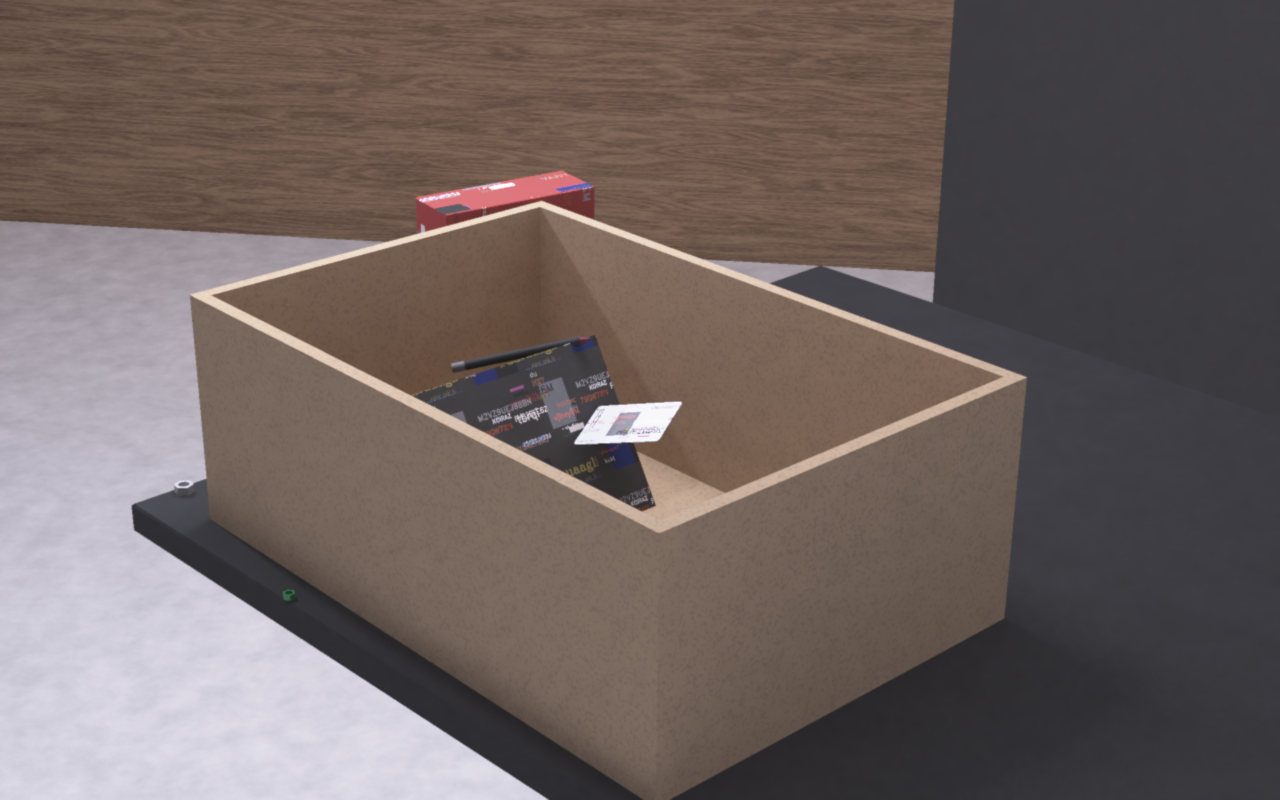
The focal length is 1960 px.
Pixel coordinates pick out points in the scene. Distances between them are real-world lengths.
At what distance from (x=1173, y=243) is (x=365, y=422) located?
6.843 feet

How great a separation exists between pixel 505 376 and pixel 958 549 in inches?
16.21

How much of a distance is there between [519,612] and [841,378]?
0.395 meters

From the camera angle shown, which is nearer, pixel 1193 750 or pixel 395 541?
pixel 1193 750

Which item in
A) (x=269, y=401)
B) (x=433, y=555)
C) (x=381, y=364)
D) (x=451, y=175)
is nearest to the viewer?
(x=433, y=555)

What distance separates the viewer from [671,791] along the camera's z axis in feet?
4.613

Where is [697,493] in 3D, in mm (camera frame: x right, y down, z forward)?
(54, 88, 1851)

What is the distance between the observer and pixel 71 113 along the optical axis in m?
4.922

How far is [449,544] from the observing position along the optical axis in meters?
1.508

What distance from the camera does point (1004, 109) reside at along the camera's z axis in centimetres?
347.1

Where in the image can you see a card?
(628,423)

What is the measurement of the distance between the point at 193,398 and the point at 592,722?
276.5cm

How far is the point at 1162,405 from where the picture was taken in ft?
6.742

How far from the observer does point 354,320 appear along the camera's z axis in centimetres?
183.0

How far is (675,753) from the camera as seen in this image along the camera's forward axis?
1396mm

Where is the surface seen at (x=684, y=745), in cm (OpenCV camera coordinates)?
(3.2, 24.6, 140.0)

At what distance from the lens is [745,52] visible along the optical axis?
181.73 inches

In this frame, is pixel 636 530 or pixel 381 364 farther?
pixel 381 364
